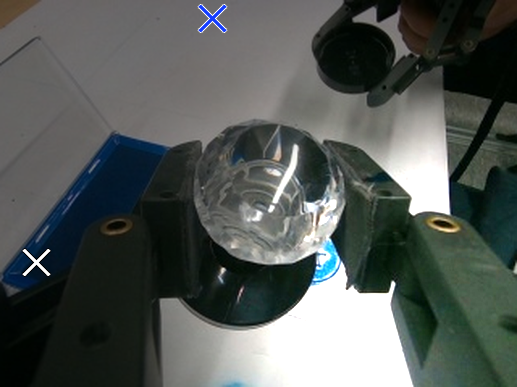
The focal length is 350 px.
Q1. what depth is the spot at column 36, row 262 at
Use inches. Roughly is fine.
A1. Close to 8 inches.

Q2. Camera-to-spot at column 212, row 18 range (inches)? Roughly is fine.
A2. Its depth is about 17 inches.

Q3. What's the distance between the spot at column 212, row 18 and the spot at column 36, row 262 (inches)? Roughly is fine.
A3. Just about 14 inches.

